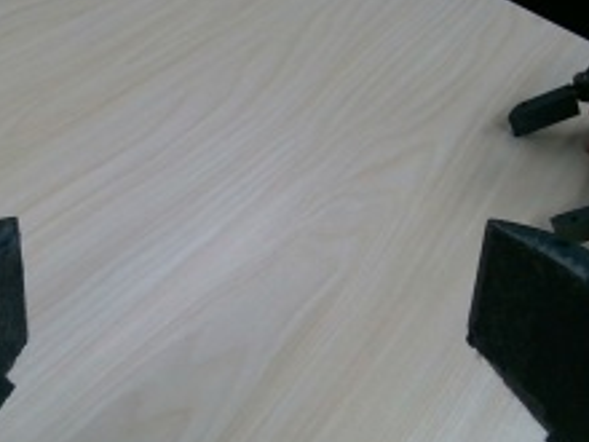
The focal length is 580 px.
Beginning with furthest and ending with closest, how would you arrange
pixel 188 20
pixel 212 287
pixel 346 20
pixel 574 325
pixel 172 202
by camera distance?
pixel 346 20
pixel 188 20
pixel 172 202
pixel 212 287
pixel 574 325

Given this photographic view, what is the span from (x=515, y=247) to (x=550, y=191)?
0.331 m

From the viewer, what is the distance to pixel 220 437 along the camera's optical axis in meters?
0.250

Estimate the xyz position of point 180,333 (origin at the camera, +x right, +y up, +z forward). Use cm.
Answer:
(-5.4, -5.4, 27.3)

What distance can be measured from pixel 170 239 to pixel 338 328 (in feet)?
0.319

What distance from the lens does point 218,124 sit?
363 mm

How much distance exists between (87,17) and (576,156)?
13.83 inches

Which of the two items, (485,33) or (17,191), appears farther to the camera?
(485,33)

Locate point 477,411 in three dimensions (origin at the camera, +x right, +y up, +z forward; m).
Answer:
(0.084, -0.089, 0.291)

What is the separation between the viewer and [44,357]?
248mm

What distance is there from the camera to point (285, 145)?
0.365 metres

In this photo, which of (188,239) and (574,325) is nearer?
(574,325)

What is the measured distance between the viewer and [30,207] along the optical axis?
292 mm

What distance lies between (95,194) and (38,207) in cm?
3.1

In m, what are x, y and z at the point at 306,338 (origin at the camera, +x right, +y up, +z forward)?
(0.005, -0.058, 0.290)

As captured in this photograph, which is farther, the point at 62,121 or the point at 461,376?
the point at 62,121

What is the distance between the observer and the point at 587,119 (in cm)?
45.5

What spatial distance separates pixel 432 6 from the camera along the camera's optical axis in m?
0.502

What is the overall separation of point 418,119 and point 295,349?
0.660ft

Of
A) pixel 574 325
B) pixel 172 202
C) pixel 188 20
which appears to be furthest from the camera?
pixel 188 20

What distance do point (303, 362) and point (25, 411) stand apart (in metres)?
0.128

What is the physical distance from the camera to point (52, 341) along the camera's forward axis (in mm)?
254

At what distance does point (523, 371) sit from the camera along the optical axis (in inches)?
3.67
